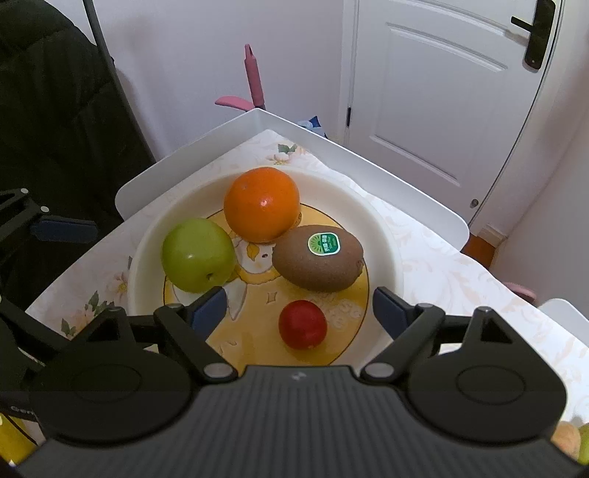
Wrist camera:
sensor-to-spot at (x=391, y=116) distance: 110 centimeters.
depth gap the spot at (x=427, y=141) vs the spot at (x=494, y=393): 100 centimeters.
Euclidean distance the spot at (x=157, y=145) to the spot at (x=198, y=234): 66 centimeters.
estimated depth of the spot at (x=157, y=145): 69 centimeters.
closest to lens, the spot at (x=178, y=205) or the spot at (x=198, y=234): The spot at (x=198, y=234).
viewer distance to the spot at (x=397, y=239): 23 centimeters.
straight-line distance the spot at (x=427, y=141) to the spot at (x=178, y=205): 111 centimeters.
direct distance the spot at (x=397, y=239)–the spot at (x=494, y=393): 20 centimeters.
